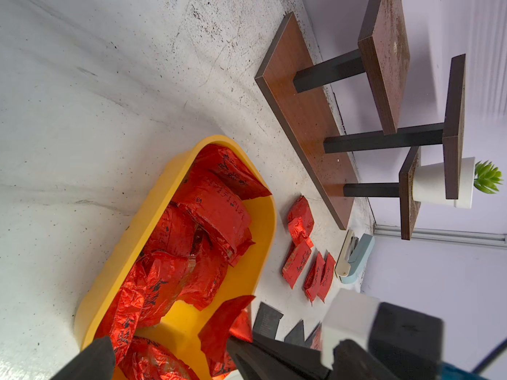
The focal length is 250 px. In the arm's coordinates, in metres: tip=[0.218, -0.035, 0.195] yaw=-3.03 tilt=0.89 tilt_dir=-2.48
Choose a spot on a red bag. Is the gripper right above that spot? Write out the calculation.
Red bag: pixel (151, 368)
Spot straight below the gripper: (105, 282)
Error right in the image ≈ 0.043 m
Error up in the image ≈ -0.088 m
Image right, in the arm's axes = (cos(yaw), sin(yaw)) = (cos(-3.03), sin(-3.03)) = (-0.994, -0.111)
Image up, in the arm's axes = (-sin(yaw), cos(yaw)) = (0.111, -0.994)
Move = error right · image right + error up · image up = 0.043 · (-0.994, -0.111) + (-0.088) · (0.111, -0.994) = (-0.053, 0.083) m
New position = tip + move = (0.218, -0.035) + (-0.053, 0.083) = (0.165, 0.048) m
Length of the move = √((-0.053)² + 0.083²) = 0.098 m
Lined up (within 0.02 m)? 0.098 ≥ 0.02, so no
